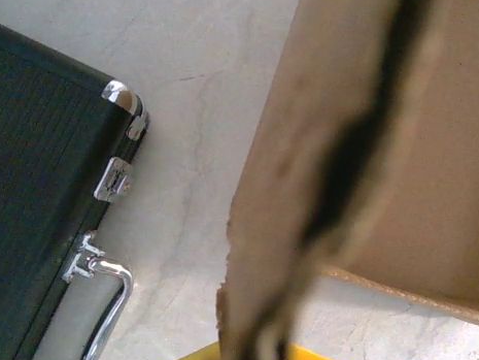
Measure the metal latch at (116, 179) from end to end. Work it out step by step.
True span ≈ 2.6 cm
Edges: (106, 200), (125, 162)
Apparent span = √((125 − 106)² + (200 − 162)²) = 42 px
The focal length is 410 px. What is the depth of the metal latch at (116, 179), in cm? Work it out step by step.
Depth = focal length × true span ÷ apparent span = 410 × 2.6 ÷ 42 = 25.4 cm
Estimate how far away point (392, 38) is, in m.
0.284
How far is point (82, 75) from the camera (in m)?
0.218
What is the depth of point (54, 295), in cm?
24.1
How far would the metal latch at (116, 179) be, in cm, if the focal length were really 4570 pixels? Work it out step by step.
Depth = focal length × true span ÷ apparent span = 4570 × 2.6 ÷ 42 = 282.9 cm
